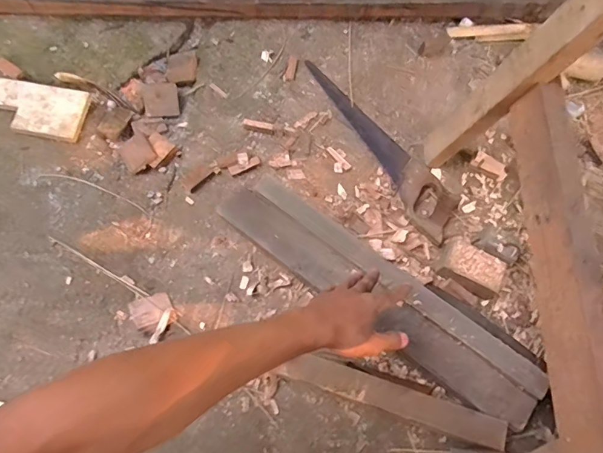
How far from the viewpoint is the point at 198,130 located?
815 mm

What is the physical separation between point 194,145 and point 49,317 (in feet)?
1.225

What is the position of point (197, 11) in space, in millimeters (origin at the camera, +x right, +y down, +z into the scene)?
(-211, -435, 894)

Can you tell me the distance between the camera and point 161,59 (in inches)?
35.22

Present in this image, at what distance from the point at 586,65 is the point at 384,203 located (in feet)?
1.678

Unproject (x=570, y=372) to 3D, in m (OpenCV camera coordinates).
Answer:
(0.302, 0.163, 0.491)

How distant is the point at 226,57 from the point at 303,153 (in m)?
0.268

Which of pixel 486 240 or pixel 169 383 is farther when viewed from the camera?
pixel 486 240

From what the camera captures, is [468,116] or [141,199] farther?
[141,199]

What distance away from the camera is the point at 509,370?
646 mm

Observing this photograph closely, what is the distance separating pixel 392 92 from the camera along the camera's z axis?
869 millimetres

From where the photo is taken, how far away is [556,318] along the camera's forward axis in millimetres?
515

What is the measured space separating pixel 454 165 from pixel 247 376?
603 mm

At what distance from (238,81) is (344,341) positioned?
0.603m

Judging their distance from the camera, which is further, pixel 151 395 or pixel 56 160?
pixel 56 160

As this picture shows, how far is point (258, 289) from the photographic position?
0.710m

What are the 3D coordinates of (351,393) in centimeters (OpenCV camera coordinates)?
(7.0, 23.3, 60.9)

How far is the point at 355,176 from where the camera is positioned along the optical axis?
794 millimetres

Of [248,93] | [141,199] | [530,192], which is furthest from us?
[248,93]

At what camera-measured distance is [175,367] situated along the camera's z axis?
32.5 centimetres

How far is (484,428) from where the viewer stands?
1.957ft

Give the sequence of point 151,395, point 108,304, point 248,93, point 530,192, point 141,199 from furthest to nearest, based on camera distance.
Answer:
point 248,93
point 141,199
point 108,304
point 530,192
point 151,395

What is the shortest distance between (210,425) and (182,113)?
0.569m
